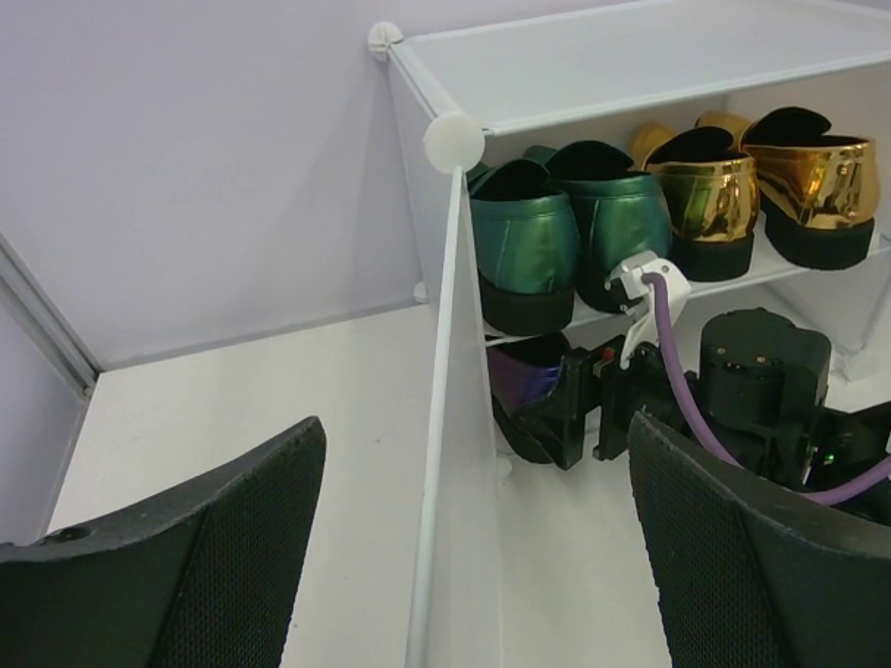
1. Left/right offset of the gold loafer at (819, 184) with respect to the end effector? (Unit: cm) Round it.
28 right
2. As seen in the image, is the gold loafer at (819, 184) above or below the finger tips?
above
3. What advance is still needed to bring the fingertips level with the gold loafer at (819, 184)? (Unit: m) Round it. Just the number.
0.32
